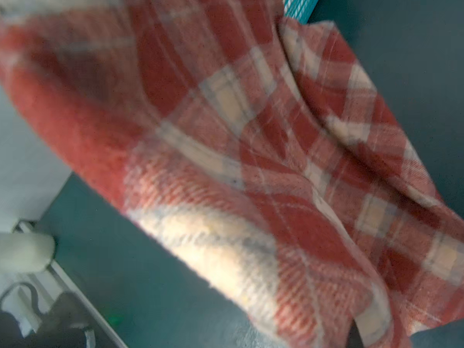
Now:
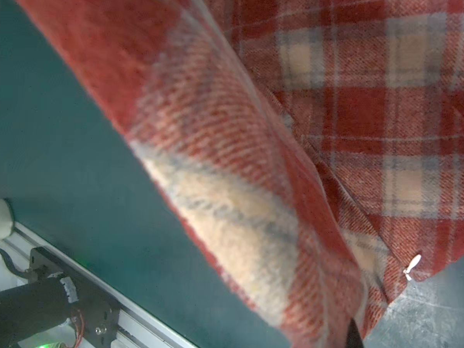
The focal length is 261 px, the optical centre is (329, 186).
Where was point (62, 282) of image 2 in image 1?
[86, 334]
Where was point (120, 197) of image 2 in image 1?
[174, 268]
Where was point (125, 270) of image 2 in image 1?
[152, 337]
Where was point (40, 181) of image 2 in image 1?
[98, 231]
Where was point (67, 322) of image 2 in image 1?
out of view
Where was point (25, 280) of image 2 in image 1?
[41, 324]
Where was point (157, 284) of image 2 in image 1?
out of view
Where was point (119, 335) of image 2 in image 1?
out of view
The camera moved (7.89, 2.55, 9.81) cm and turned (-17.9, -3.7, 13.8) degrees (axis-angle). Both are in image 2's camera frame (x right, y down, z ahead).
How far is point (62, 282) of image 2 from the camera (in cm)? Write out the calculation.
Same point in image 1: (86, 334)
Lens distortion: small, but non-square pixels can throw off triangulation
Depth ≈ 34.6 cm
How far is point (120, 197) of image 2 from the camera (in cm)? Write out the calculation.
Same point in image 1: (174, 268)
Lens distortion: small, but non-square pixels can throw off triangulation
Depth ≈ 33.2 cm
